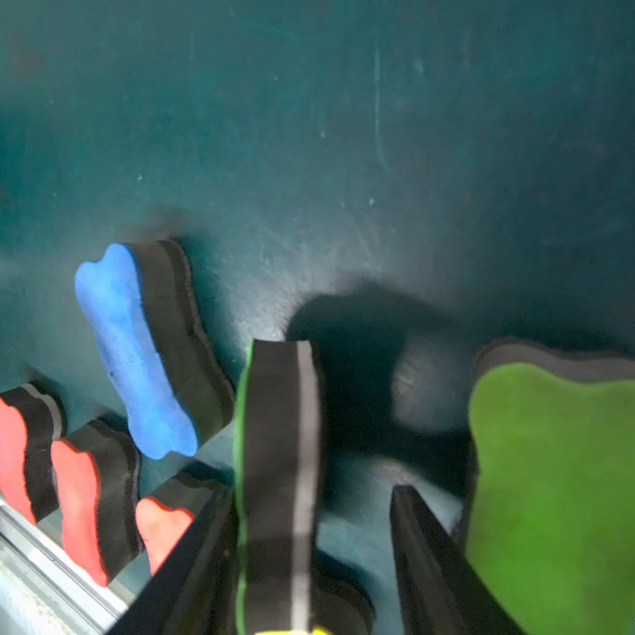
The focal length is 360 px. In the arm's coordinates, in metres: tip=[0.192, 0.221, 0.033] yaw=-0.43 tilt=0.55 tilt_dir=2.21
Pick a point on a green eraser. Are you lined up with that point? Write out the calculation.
Green eraser: at (275, 439)
Going straight down, the gripper lands at: (319, 517)
Gap right in the image ≈ -0.009 m
Gap up in the image ≈ 0.022 m
Image right, in the arm's axes = (cos(yaw), sin(yaw)) = (cos(-0.43), sin(-0.43)) = (0.909, -0.417)
Image up, in the arm's axes = (-sin(yaw), cos(yaw)) = (0.417, 0.909)
Move = gap right × image right + gap up × image up = -0.009 × (0.909, -0.417) + 0.022 × (0.417, 0.909) = (0.001, 0.024) m
Goal = tip + move = (0.192, 0.221) + (0.001, 0.024) = (0.193, 0.245) m
Distance to move = √(0.001² + 0.024²) = 0.024 m
Lined up (within 0.02 m)? 0.024 ≥ 0.02, so no
